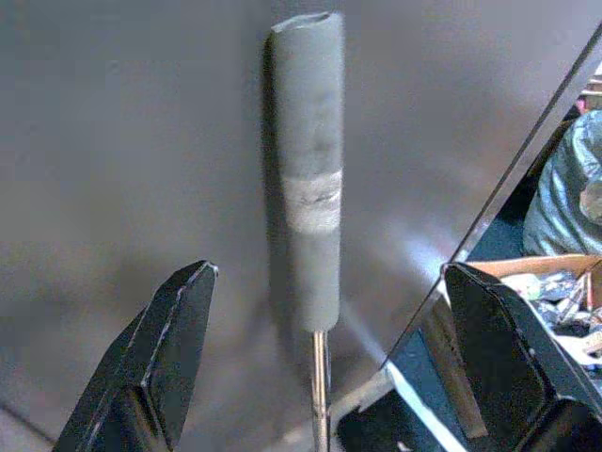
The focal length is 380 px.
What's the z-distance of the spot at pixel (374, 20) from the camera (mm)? Around 178 mm
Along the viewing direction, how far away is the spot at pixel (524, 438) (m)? Around 0.071 m
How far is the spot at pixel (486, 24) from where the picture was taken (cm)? Around 23.3 cm
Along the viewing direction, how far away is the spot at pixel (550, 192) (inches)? Around 42.7 in
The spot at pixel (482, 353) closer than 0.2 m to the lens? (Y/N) Y
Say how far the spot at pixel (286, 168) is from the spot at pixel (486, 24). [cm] Around 15.7 cm
